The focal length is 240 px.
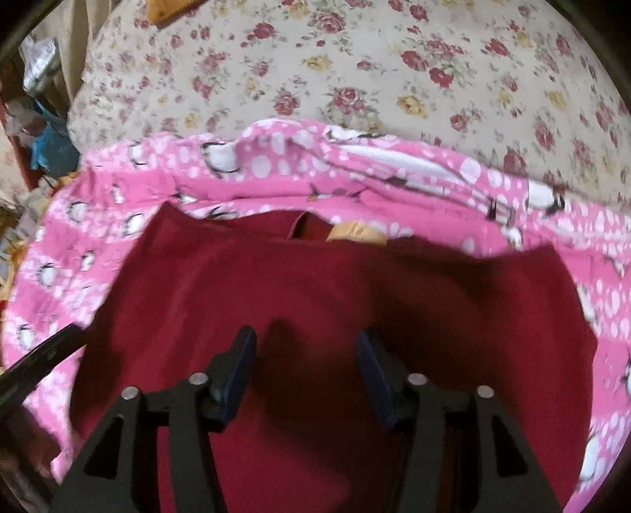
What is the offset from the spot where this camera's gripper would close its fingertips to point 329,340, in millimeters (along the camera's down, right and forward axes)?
(-2, 11, -16)

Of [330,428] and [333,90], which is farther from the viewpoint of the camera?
[333,90]

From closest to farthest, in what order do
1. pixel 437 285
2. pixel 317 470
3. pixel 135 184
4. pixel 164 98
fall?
pixel 317 470, pixel 437 285, pixel 164 98, pixel 135 184

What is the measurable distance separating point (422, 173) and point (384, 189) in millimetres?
38

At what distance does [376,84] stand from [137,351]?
0.28m

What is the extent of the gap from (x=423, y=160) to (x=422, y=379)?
6.11 inches

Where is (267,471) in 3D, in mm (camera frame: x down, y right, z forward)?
(92, -17, 80)

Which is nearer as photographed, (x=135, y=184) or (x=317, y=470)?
(x=317, y=470)

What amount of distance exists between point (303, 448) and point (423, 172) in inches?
7.58

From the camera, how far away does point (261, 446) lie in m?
0.09

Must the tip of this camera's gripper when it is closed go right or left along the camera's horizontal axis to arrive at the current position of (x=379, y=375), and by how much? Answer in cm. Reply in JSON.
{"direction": "right", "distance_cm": 2.5}

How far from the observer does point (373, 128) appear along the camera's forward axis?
0.568 feet

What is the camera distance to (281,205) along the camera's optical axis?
22.2cm

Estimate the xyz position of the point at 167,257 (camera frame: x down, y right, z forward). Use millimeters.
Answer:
(-10, -111, 174)

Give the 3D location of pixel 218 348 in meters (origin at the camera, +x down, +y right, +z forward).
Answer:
(0.043, -0.047, 0.122)

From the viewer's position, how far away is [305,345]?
0.376 feet

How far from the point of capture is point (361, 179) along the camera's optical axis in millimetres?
192

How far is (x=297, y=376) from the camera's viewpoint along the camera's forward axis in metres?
0.11

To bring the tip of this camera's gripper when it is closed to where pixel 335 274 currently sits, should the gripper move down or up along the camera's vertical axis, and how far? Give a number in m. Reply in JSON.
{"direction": "up", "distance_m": 0.034}

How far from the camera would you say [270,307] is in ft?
0.43

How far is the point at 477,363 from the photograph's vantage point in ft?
0.28

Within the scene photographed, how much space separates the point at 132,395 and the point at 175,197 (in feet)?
1.01

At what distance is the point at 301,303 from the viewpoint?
0.13 metres

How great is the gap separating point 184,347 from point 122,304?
70mm

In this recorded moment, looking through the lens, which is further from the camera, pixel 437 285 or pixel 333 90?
pixel 333 90

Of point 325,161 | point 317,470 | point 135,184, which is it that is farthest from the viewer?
point 135,184

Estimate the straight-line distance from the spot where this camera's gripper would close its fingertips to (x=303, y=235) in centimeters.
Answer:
9.2
